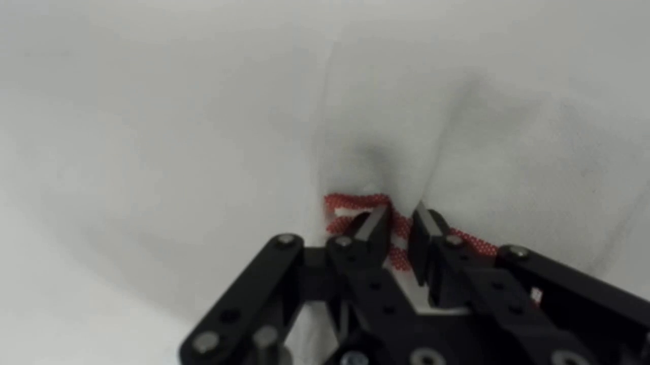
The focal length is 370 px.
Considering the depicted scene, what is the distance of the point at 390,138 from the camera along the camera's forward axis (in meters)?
0.15

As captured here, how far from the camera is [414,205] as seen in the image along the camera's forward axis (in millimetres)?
159

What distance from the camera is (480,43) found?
15.2 cm

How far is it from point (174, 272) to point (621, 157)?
199mm

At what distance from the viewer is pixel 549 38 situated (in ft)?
0.50

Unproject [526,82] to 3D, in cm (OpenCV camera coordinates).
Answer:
(8.1, -4.1, 15.0)

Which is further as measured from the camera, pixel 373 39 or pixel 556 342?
pixel 373 39

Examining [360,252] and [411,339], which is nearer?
[411,339]

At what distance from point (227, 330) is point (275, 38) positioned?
4.58 inches

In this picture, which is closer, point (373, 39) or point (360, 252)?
point (360, 252)

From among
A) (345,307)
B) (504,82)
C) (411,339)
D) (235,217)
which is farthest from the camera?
(235,217)

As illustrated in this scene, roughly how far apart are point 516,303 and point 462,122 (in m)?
0.08

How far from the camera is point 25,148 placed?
16.3 centimetres

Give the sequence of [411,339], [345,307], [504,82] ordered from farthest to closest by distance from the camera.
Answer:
[504,82]
[345,307]
[411,339]

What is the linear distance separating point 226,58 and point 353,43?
0.05m

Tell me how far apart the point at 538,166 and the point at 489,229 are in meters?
0.03

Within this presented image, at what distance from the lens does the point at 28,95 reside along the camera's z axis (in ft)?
0.52

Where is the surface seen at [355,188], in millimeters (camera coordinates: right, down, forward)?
(13, 2, 162)

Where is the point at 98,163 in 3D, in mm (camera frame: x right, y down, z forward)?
(-100, -9, 165)

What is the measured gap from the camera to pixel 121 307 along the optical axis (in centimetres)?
17.9

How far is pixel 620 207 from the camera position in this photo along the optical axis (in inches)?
6.01

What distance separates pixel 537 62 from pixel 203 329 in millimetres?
158

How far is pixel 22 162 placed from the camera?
0.538 ft
